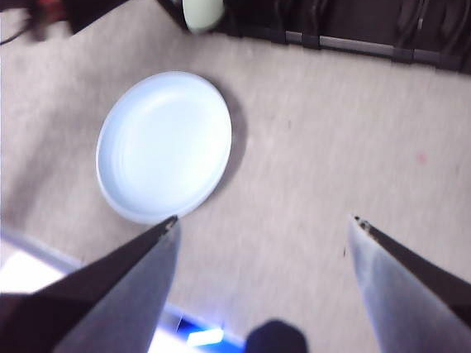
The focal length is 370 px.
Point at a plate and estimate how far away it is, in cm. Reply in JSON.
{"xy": [164, 144], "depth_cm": 51.5}
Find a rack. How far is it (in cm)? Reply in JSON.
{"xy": [425, 16], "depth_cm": 44.7}
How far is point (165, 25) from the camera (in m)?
0.57
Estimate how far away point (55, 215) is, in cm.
53.4
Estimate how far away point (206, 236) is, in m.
0.46
